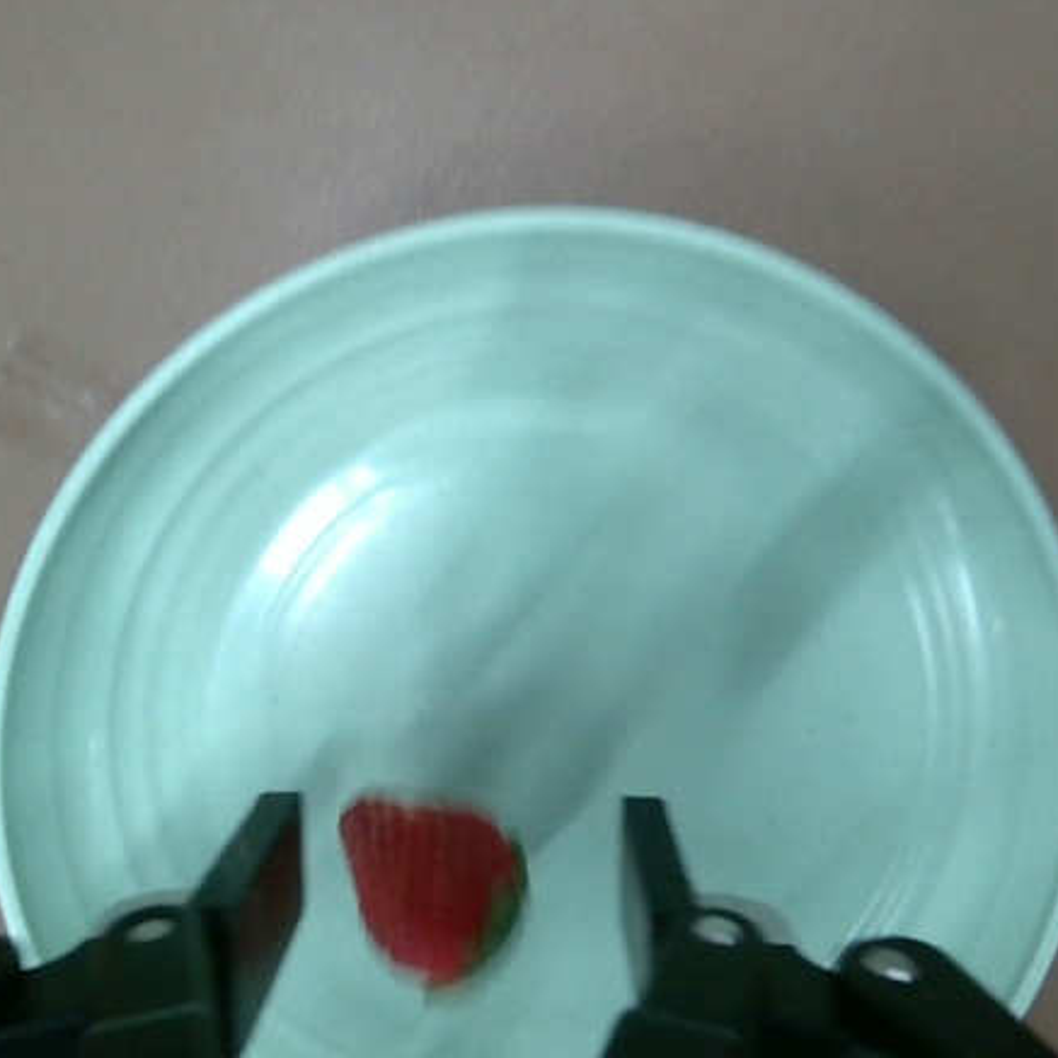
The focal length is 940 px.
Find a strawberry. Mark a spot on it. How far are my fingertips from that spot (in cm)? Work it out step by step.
Where the fingertips would meet: at (459, 842), depth ≈ 16.4 cm
Strawberry: at (432, 889), depth ≈ 15.7 cm
Ahead = object depth - fingertip depth = 15.7 - 16.4 = -0.7 cm
Right of the fingertips ≈ -0.4 cm
Down from the fingertips ≈ 0.5 cm
Straight-line distance = √(ahead² + right² + down²) = √((-0.7)² + (-0.4)² + 0.5²) = 0.9 cm
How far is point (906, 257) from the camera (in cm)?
18.4
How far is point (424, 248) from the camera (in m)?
0.159
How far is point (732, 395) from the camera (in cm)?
17.7
